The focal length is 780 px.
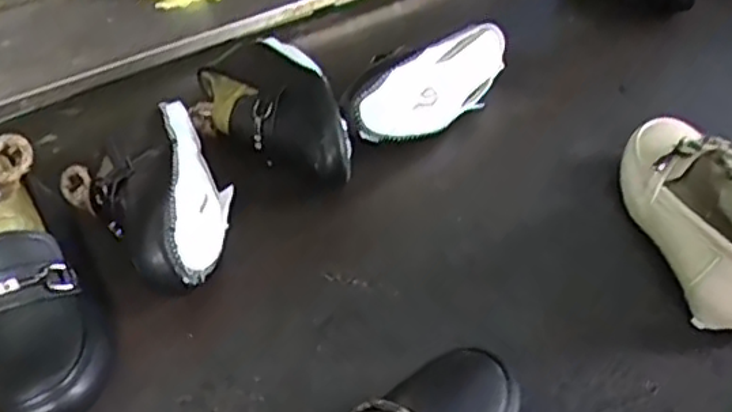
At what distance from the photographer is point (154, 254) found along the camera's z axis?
52.4cm

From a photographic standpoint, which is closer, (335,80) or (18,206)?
(18,206)

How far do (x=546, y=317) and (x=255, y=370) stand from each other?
21.7cm

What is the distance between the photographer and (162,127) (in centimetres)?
63.6

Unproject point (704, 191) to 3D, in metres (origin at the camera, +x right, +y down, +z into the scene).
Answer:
(0.247, -0.011, 0.566)

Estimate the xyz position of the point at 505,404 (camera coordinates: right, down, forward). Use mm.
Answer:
(81, 115, 452)

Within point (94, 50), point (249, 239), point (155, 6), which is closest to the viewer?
point (249, 239)

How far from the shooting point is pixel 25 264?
0.51m

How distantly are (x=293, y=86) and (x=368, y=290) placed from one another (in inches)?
8.18

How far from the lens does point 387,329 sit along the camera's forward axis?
0.56m

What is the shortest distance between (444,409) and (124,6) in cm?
69.5

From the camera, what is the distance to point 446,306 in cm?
57.2

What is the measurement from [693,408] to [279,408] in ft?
0.87

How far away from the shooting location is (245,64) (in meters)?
0.77

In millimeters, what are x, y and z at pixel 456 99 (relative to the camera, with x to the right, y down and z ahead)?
(94, -110, 805)

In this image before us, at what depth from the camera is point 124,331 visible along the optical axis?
541mm

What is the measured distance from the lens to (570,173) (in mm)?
687

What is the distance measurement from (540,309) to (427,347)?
0.11 metres

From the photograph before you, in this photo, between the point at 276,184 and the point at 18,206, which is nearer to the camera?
the point at 18,206

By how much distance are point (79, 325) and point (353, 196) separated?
0.24 meters

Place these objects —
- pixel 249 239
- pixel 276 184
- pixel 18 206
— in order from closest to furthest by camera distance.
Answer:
pixel 18 206 < pixel 249 239 < pixel 276 184

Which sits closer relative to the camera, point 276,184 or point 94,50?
point 276,184

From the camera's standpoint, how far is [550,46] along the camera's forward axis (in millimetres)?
1143
